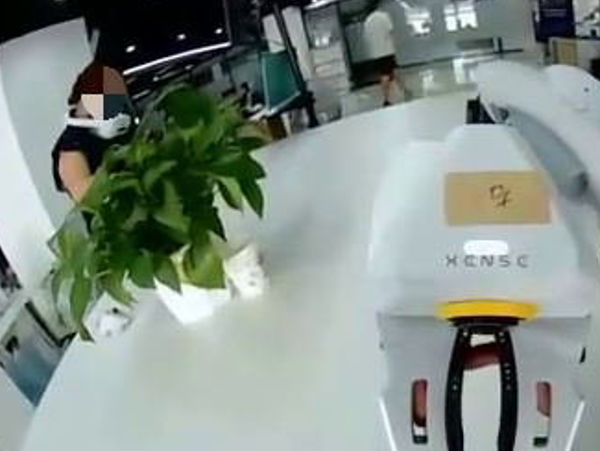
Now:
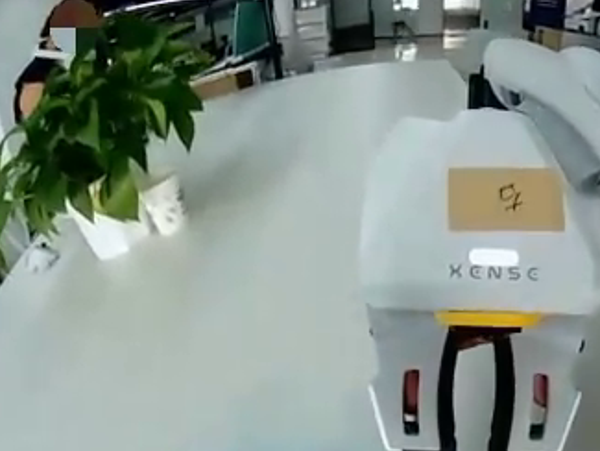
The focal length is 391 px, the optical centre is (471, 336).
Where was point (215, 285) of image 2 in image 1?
[313, 346]
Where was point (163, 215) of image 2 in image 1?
[245, 280]
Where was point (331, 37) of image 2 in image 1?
[350, 73]
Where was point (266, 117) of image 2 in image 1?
[315, 171]
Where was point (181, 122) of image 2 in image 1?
[251, 192]
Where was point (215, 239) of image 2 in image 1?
[300, 301]
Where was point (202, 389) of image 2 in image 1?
[322, 442]
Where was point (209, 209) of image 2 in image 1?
[287, 270]
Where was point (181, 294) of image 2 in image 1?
[280, 356]
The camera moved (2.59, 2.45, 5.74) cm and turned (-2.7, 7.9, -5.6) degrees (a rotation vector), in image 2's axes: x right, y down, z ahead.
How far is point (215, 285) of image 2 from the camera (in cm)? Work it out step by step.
Match in image 1: (313, 346)
Lens distortion: too large to triangulate
Depth ≈ 33.9 cm
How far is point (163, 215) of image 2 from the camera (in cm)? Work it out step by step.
Match in image 1: (245, 280)
Lens distortion: too large to triangulate
Depth ≈ 38.8 cm
